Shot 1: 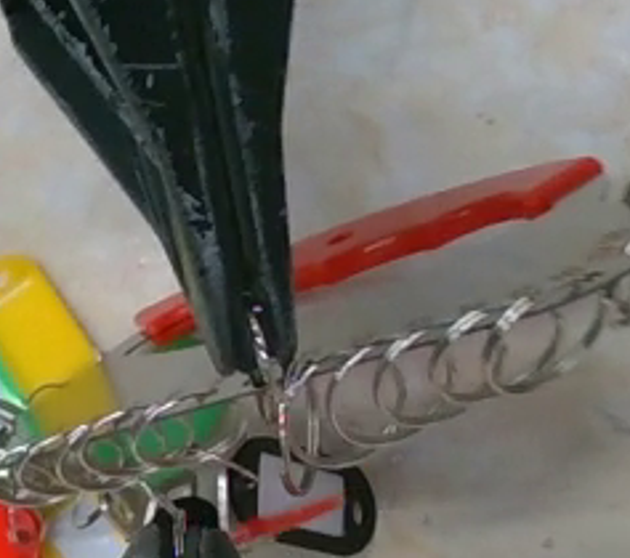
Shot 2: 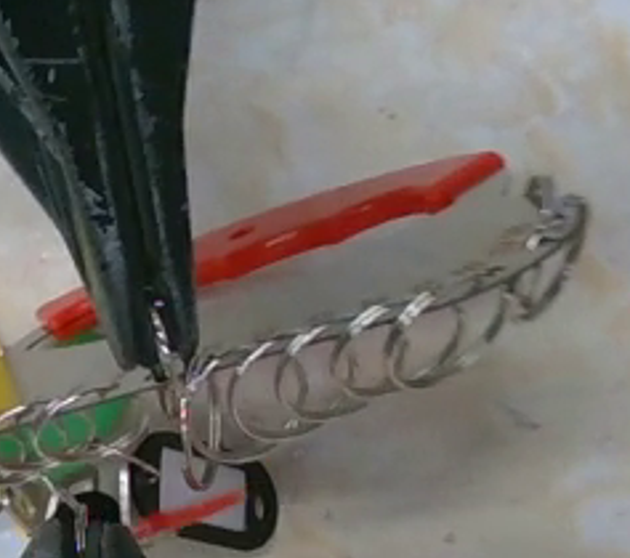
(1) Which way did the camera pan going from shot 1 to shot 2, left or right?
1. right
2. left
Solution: 1.
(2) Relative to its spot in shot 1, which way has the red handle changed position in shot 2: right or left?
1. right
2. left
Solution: 2.
